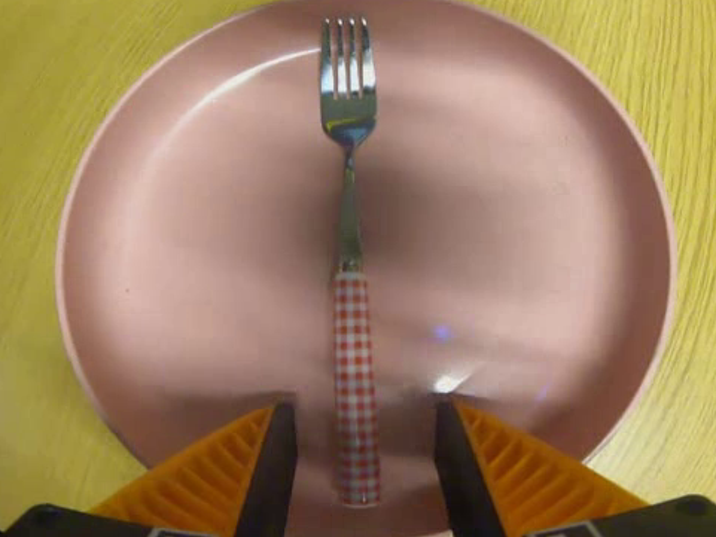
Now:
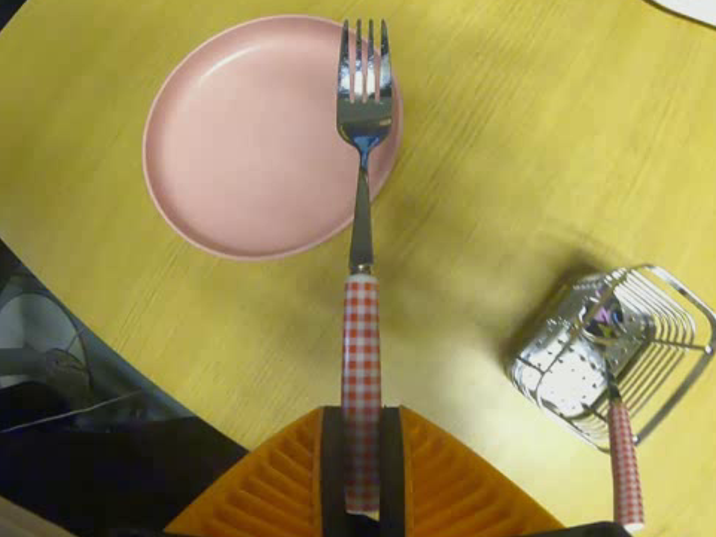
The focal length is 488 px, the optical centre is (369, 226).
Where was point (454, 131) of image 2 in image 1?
[702, 202]
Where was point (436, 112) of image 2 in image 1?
[665, 169]
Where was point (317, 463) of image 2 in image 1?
on the gripper
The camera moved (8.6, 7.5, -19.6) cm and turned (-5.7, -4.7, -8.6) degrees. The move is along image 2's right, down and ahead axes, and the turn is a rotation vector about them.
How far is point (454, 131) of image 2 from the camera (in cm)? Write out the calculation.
Match in image 1: (702, 202)
Lens distortion: too large to triangulate
Depth: about 34.8 cm
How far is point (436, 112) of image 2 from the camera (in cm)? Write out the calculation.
Match in image 1: (665, 169)
Lens distortion: too large to triangulate
Depth: about 35.3 cm
